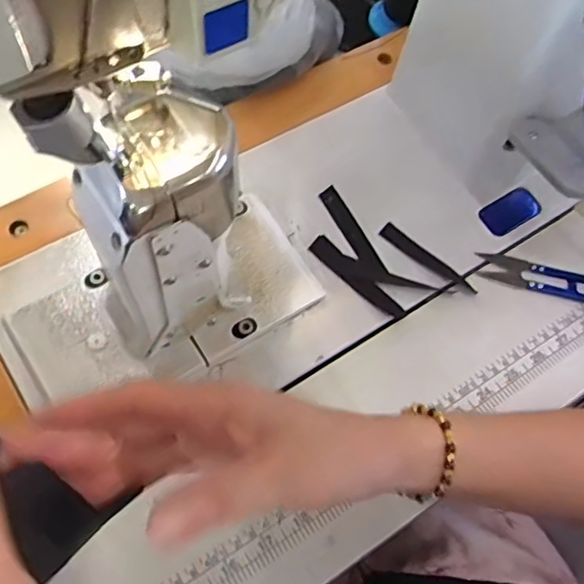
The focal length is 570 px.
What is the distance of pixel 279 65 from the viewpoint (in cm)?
47.6

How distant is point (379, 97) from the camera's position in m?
0.52

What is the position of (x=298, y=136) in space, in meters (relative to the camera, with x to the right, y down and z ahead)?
(0.005, -0.129, 0.485)

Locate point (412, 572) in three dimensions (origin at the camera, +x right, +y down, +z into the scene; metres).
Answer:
(0.112, 0.259, 0.516)

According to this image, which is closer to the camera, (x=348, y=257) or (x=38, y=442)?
(x=38, y=442)

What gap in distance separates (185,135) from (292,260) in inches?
7.60

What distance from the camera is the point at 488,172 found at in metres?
0.47

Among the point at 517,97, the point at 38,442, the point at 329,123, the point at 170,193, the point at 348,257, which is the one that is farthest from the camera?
the point at 329,123

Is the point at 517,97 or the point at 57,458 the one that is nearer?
the point at 57,458

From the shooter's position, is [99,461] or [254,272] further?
[254,272]

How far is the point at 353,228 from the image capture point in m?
0.46

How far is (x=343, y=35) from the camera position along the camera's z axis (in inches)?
23.65

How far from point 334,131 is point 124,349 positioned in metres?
0.25

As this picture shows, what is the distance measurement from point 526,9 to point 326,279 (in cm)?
21.5

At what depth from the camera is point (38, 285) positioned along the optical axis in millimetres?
410

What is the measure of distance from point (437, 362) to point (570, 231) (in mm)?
199

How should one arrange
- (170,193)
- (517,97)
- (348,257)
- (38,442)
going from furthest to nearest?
(348,257) > (517,97) > (170,193) > (38,442)

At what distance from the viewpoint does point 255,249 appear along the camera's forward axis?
43.1cm

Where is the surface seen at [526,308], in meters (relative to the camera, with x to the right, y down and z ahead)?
(0.182, 0.013, 0.439)

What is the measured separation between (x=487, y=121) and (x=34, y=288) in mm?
353

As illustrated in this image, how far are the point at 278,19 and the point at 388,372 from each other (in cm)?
28.4

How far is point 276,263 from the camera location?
0.43m

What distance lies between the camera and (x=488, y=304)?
43.7 centimetres
